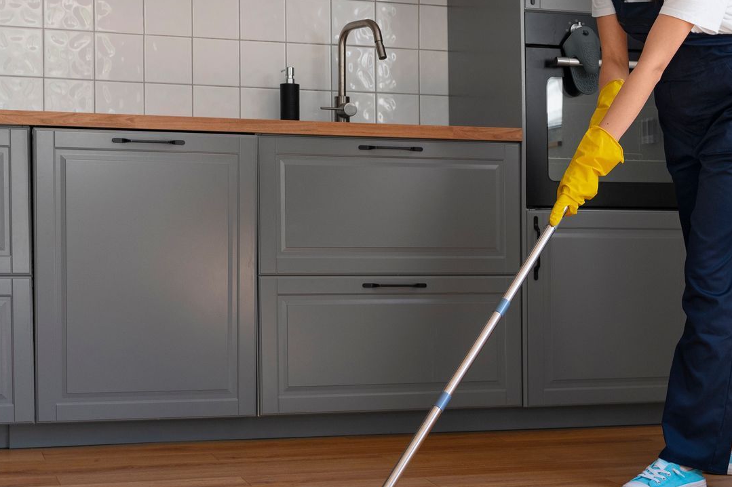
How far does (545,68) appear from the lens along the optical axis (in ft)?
10.7

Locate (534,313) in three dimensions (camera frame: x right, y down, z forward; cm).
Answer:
(46, 19, 321)

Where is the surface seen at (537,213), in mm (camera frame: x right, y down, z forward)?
(475, -83, 3219)

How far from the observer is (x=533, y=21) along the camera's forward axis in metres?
3.27

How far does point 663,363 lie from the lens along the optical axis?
331cm

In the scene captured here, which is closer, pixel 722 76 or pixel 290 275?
pixel 722 76

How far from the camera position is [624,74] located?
2.46m

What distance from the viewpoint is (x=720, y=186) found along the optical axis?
2366 mm

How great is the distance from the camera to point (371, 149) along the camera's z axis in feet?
10.1

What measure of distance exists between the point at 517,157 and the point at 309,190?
60cm

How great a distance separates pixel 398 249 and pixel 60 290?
87cm

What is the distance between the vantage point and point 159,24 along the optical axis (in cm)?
351

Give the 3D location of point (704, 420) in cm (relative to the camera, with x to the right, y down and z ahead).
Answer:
(68, 35, 234)

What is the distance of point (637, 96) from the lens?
2.20m

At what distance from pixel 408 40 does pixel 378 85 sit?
0.61 ft

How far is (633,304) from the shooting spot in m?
3.28

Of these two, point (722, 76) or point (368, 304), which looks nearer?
point (722, 76)

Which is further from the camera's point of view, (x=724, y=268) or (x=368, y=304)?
(x=368, y=304)

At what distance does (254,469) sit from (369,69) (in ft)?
4.99

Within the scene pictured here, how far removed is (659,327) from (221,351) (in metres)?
1.24

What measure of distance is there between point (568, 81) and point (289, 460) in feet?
4.38
